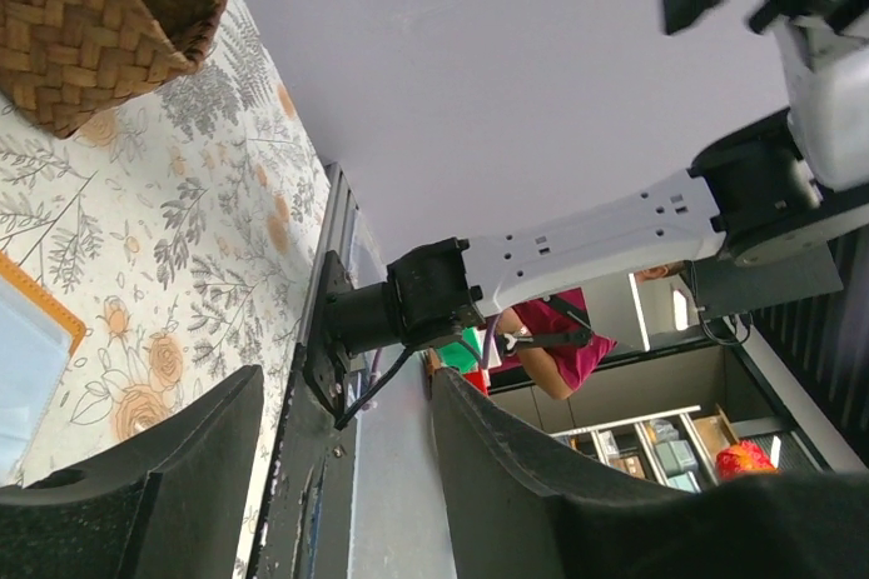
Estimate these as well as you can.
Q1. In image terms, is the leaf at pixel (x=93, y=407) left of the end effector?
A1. Yes

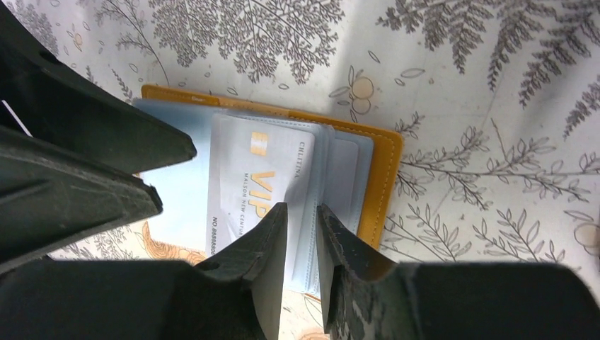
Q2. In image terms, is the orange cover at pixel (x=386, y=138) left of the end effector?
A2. No

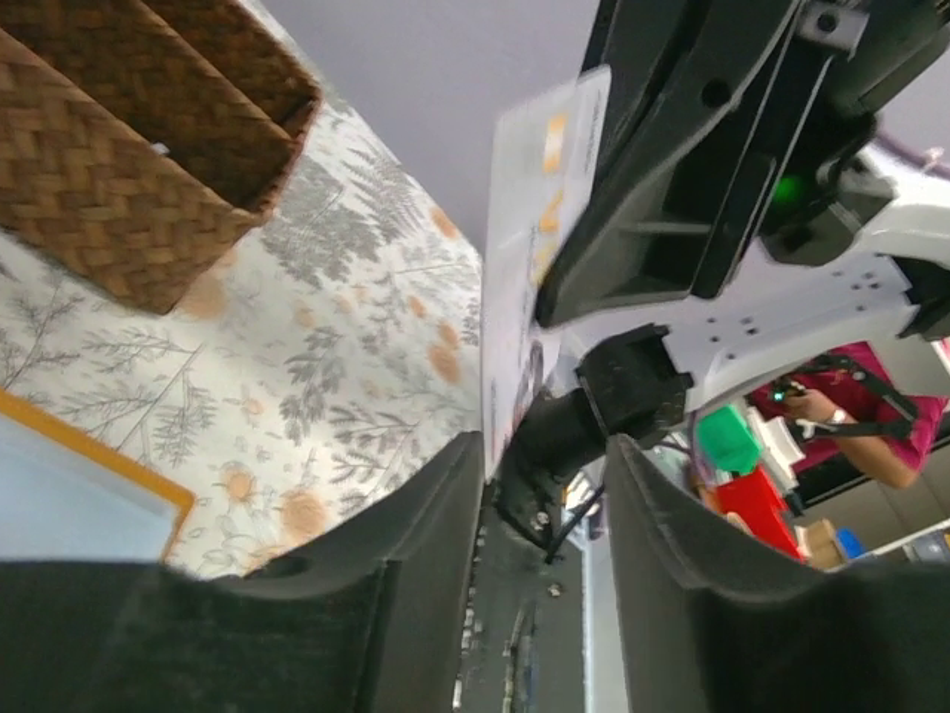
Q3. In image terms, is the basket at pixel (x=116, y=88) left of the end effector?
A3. Yes

